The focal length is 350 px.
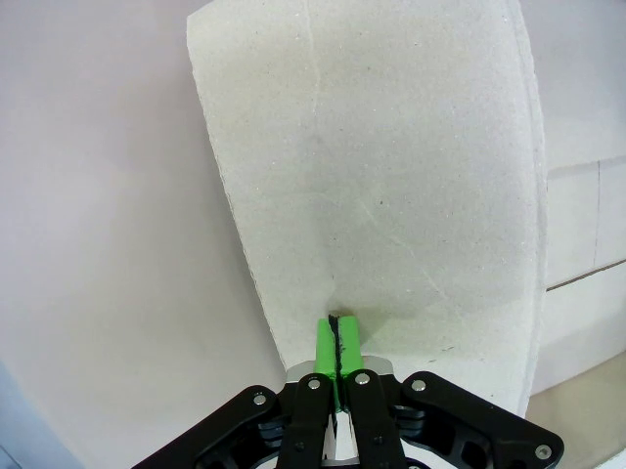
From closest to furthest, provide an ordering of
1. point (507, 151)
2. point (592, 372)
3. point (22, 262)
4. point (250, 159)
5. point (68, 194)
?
point (507, 151)
point (250, 159)
point (68, 194)
point (22, 262)
point (592, 372)

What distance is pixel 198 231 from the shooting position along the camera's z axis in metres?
0.217

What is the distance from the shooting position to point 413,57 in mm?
109

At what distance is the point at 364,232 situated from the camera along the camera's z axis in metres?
0.138

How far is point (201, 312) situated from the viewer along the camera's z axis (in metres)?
0.238

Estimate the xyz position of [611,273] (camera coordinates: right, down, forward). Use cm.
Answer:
(25.6, 3.0, 22.1)

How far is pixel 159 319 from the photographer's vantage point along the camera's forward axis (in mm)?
242

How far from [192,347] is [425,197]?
0.205 metres

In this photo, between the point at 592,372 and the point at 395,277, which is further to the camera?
the point at 592,372

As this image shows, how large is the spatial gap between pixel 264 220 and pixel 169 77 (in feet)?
0.371

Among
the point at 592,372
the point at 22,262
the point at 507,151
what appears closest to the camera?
the point at 507,151

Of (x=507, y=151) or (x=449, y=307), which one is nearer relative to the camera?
(x=507, y=151)

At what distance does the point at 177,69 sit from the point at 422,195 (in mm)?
155

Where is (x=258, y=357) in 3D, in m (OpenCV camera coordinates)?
(-0.038, 0.088, 0.251)

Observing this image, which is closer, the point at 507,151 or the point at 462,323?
the point at 507,151

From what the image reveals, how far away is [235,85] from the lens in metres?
0.129

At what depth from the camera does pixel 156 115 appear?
19.1 centimetres

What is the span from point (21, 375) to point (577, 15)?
2.001 ft

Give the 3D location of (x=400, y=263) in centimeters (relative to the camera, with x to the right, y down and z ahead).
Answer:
(3.6, 1.0, 14.0)

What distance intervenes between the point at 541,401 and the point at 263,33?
360 mm

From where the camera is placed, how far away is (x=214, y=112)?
13.6 cm

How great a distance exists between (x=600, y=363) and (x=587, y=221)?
0.176m

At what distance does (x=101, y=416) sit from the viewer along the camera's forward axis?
0.291 m
